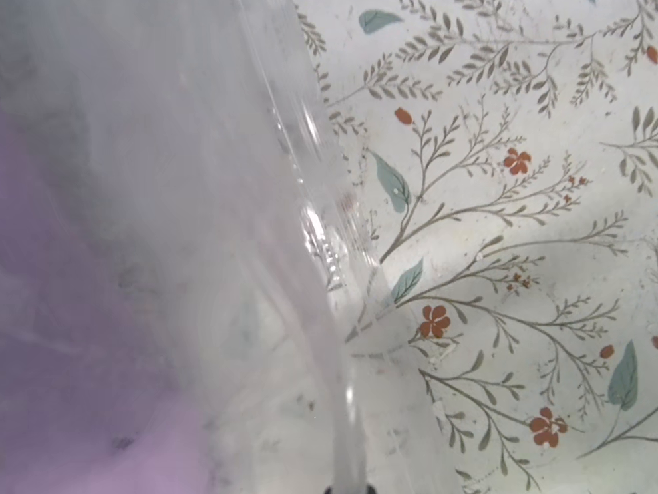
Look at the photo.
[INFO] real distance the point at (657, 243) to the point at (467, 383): 131mm.
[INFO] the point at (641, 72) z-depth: 247mm.
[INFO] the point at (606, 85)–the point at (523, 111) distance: 54mm.
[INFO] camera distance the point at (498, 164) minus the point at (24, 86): 40mm.
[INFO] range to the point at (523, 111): 234mm.
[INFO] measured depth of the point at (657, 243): 236mm.
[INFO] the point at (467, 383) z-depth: 212mm.
